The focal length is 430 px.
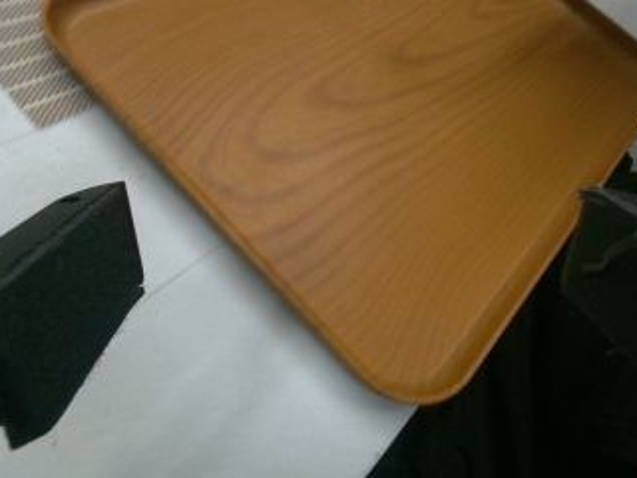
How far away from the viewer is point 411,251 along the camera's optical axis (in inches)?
8.27

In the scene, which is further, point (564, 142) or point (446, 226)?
point (564, 142)

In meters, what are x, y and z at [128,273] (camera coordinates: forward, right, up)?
(0.085, -0.037, -0.007)

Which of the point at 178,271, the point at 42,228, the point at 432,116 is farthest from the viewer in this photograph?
the point at 432,116

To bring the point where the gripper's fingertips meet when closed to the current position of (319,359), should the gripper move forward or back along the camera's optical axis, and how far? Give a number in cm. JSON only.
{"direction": "forward", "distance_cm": 6.9}

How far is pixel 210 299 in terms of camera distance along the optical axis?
0.176 meters

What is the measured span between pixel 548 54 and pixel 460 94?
110mm

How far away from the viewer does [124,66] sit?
0.699ft

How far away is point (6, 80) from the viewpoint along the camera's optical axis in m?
0.196

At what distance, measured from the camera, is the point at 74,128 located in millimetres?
195

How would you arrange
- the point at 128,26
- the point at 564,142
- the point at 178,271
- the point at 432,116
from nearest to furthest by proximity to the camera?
the point at 178,271 < the point at 128,26 < the point at 432,116 < the point at 564,142

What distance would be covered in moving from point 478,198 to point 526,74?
0.428ft

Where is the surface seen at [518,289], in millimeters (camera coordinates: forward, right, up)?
(210, 98, -25)

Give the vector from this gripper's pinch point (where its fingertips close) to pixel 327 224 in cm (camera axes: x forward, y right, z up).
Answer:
(9.7, -0.2, 0.2)

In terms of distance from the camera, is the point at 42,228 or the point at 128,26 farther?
the point at 128,26

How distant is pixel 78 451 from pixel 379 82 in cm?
23.1

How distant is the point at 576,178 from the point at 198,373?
250mm

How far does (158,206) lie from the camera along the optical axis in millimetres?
189

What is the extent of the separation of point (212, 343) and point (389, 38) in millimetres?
221

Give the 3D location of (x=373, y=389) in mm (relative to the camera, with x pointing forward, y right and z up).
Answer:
(172, 22, -60)

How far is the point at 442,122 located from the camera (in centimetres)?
25.8

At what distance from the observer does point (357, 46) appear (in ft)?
0.876

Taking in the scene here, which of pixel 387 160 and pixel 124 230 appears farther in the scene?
pixel 387 160

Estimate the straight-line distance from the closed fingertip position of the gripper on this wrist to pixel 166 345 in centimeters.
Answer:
9.5

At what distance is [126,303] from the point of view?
8.4 centimetres

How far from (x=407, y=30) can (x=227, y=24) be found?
0.395 ft

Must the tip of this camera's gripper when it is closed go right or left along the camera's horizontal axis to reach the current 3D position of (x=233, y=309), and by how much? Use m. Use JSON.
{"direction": "left", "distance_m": 0.040}
